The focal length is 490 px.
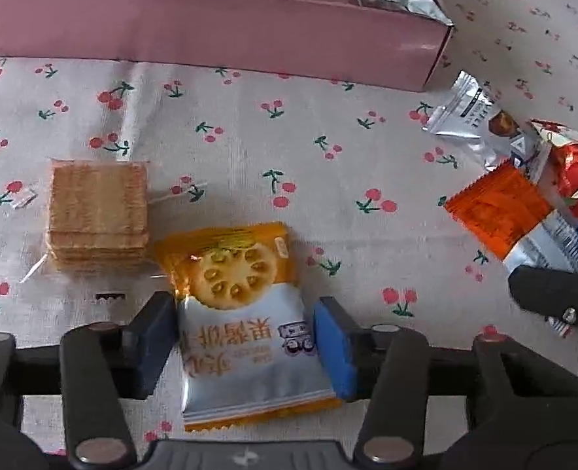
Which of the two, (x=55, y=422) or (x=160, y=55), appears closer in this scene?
(x=55, y=422)

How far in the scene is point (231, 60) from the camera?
229mm

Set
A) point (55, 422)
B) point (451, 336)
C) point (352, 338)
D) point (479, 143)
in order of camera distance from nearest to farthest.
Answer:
1. point (352, 338)
2. point (55, 422)
3. point (451, 336)
4. point (479, 143)

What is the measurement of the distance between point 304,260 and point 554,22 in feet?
1.00

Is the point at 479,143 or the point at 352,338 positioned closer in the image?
the point at 352,338

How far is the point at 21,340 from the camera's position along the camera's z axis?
5.73 inches

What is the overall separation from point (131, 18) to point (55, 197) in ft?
0.33

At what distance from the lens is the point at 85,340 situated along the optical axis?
0.09 meters

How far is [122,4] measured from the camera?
0.20 metres

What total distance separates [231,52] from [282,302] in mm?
130

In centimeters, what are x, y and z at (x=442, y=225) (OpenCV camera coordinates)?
(6.6, -0.3, 20.2)

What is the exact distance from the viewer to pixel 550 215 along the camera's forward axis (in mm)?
190

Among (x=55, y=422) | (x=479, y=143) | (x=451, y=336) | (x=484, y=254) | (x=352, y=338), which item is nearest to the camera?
(x=352, y=338)

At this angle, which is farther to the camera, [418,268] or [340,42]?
[340,42]

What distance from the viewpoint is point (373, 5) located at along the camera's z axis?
21.0 cm

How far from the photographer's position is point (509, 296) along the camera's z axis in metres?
0.19

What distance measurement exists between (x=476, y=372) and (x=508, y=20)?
31.5 centimetres

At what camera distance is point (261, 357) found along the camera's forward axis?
148mm

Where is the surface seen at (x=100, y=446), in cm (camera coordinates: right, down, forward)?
(-2.6, 3.1, 6.1)

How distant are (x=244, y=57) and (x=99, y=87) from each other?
0.07 metres

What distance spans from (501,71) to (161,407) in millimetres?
263

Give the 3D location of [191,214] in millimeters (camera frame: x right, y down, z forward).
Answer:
(-38, -8, 187)

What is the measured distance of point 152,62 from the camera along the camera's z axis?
0.743 ft
